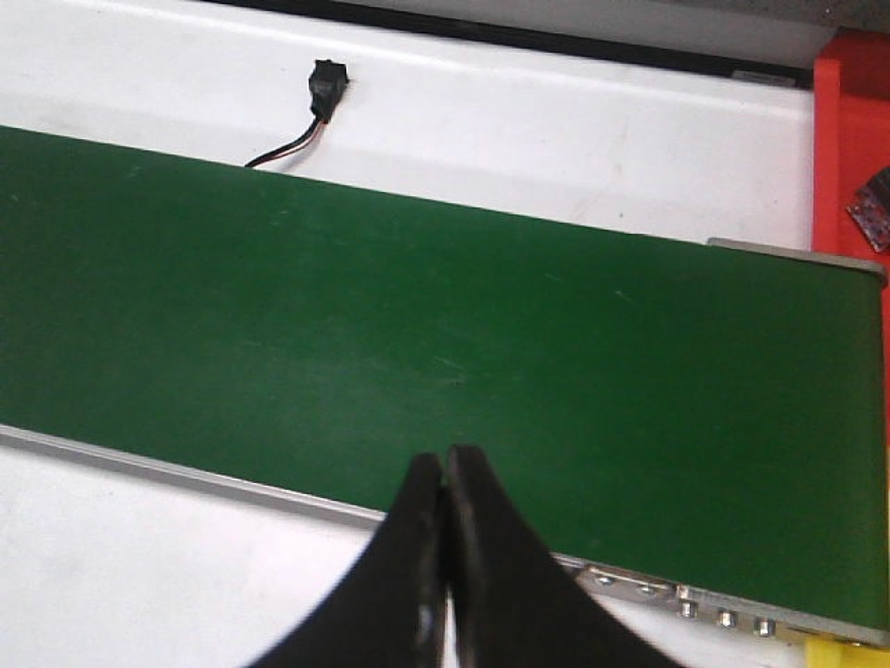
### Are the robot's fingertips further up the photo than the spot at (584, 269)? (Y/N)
N

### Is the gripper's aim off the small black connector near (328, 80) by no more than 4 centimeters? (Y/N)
N

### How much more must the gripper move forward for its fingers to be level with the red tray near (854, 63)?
33.8 centimeters

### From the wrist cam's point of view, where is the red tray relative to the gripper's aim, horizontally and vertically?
23.8 centimeters right, 6.9 centimeters up

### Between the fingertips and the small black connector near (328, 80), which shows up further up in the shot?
the small black connector near (328, 80)

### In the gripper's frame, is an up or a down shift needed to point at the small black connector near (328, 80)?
up

